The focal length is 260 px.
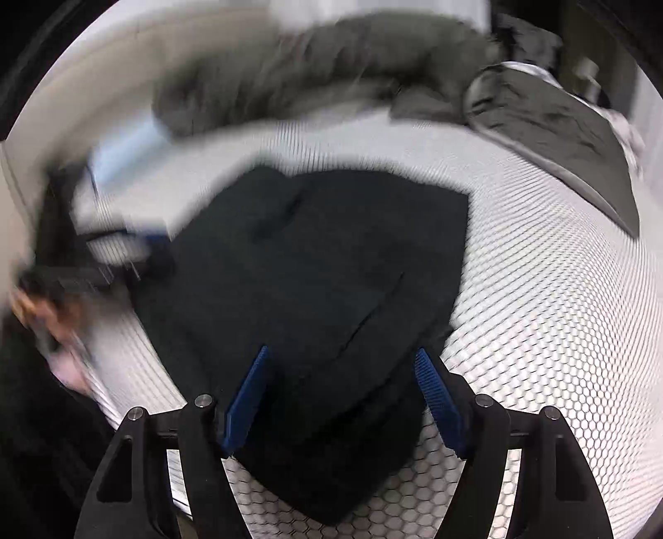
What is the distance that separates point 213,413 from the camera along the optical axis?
0.06 m

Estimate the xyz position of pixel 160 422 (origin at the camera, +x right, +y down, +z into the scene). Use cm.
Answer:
(-5.8, 4.5, 5.5)

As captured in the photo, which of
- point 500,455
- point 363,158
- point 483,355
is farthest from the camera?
point 363,158

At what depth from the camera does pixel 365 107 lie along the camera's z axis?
19.58 inches

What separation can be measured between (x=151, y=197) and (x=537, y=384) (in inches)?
25.22

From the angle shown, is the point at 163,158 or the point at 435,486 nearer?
the point at 435,486

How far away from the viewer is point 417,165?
0.32 m

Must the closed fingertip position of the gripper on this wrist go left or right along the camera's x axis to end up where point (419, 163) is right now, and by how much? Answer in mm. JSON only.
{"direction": "right", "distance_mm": 106}

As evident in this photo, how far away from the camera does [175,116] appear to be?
1.793 ft

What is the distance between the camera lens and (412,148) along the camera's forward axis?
1.166 ft

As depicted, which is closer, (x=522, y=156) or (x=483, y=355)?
(x=483, y=355)

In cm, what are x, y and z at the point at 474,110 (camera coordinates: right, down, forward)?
(28.8, -37.2, 40.4)

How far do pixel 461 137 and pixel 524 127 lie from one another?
0.561 feet

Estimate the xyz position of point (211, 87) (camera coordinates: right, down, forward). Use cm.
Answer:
(-38.4, -56.0, 49.5)

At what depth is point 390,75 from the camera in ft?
1.66

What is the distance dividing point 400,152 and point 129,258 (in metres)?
0.38

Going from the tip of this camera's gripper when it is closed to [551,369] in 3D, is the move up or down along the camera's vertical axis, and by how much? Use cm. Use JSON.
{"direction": "down", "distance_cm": 3.2}

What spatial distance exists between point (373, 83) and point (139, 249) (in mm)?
653

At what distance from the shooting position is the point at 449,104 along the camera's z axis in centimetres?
43.0

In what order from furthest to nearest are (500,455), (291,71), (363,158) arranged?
(291,71)
(363,158)
(500,455)

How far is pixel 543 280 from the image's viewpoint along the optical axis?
0.18 metres

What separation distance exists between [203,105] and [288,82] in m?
0.29

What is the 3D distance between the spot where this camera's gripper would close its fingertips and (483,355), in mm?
102

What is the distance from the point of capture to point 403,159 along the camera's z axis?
1.087ft

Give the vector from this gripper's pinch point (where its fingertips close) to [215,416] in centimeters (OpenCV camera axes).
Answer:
(-4.1, 0.6, -6.5)

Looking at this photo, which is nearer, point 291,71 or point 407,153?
point 407,153

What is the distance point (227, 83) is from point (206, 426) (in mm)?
766
